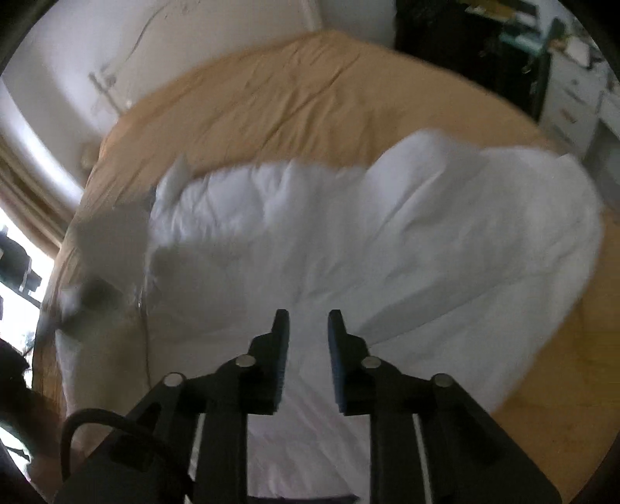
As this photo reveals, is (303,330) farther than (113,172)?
No

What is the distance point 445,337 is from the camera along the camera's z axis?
0.403 ft

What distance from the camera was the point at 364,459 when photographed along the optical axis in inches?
3.95

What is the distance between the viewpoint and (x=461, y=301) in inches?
5.08

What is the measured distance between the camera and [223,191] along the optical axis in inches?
9.46

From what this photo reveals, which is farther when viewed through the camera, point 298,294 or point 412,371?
point 298,294

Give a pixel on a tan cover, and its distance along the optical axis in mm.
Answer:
(295,101), 425 mm

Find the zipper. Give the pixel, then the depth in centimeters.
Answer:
(145, 310), 21.6 centimeters

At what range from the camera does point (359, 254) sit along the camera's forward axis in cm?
16.2

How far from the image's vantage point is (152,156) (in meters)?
0.508

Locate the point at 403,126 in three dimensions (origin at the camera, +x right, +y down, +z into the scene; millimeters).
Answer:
(148, -199, 305)

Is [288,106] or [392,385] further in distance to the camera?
[288,106]

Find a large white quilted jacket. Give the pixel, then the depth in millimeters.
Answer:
(388, 240), 163 millimeters

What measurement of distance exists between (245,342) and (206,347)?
0.040 meters

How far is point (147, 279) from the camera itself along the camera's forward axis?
9.22 inches

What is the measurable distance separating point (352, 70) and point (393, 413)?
64.8 centimetres

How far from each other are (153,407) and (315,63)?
788mm

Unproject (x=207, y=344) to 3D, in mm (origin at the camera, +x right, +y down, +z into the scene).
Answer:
(-84, 73, 179)

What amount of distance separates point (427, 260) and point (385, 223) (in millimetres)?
41

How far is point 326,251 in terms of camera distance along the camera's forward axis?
0.567ft
